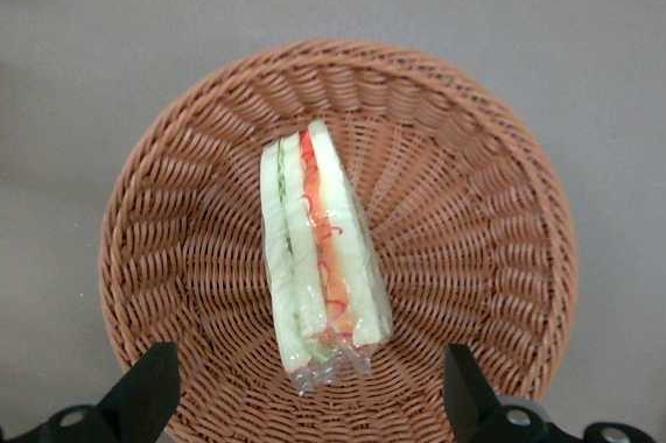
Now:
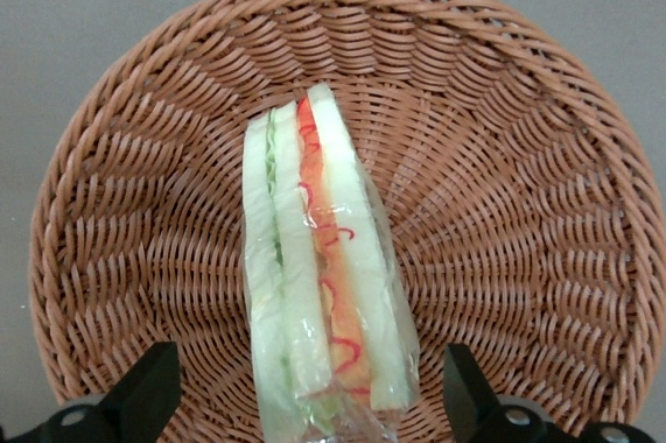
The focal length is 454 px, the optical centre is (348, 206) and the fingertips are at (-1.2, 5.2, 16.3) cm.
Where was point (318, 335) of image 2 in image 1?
[318, 297]
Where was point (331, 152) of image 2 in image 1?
[326, 172]
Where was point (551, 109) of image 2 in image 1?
[487, 139]
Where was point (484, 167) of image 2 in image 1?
[443, 181]
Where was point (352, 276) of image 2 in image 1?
[340, 259]
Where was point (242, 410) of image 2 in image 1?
[257, 375]
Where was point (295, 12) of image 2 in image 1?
[299, 70]
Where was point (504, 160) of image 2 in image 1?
[459, 175]
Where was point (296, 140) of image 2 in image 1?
[300, 163]
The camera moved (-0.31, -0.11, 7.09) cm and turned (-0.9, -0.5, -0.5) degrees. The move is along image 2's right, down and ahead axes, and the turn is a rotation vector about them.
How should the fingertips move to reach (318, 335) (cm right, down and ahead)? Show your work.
Same point in image 1: (318, 297)
Lens distortion: small
With the camera's turn undone = (318, 297) rotated by (0.9, 0.5, 0.5) degrees = (321, 289)
Shift in y = 289 - 335 = -46 px
Pixels from centre = 289 - 206 = 83 px
Depth = (focal length * move down - pixels from centre * move ahead) / shift = (454 * (-0.11) - 83 * 7.09) / (-46) = (-49.94 - 588.47) / (-46) = -638.41 / (-46) = 13.9 cm
Right of the camera = (x - centre x) * depth / focal length = (318 - 348) * 13.9 / 454 = -0.9 cm
Down from the camera = (y - centre y) * depth / focal length = (335 - 206) * 13.9 / 454 = 3.9 cm
From the fingertips = (right, down, depth) - fingertips = (-0.9, 3.9, 13.9) - (-1.2, 5.2, 16.3) = (0.3, -1.3, -2.4) cm
If I closed now, would that point be between the fingertips? maybe
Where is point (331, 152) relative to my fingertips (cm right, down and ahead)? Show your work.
Same point in image 1: (326, 172)
Lens distortion: small
With the camera's turn undone = (326, 172) rotated by (0.9, 0.5, 0.5) degrees = (330, 165)
Shift in y = 165 - 152 = 13 px
Pixels from centre = 165 - 206 = -41 px
Depth = (focal length * move down - pixels from centre * move ahead) / shift = (454 * (-0.11) - (-41) * 7.09) / 13 = (-49.94 - (-290.69)) / 13 = 240.75 / 13 = 18.5 cm
Right of the camera = (x - centre x) * depth / focal length = (331 - 348) * 18.5 / 454 = -0.7 cm
Down from the camera = (y - centre y) * depth / focal length = (152 - 206) * 18.5 / 454 = -2.2 cm
From the fingertips = (right, down, depth) - fingertips = (-0.7, -2.2, 18.5) - (-1.2, 5.2, 16.3) = (0.5, -7.4, 2.2) cm
If I closed now, would that point be between the fingertips? no
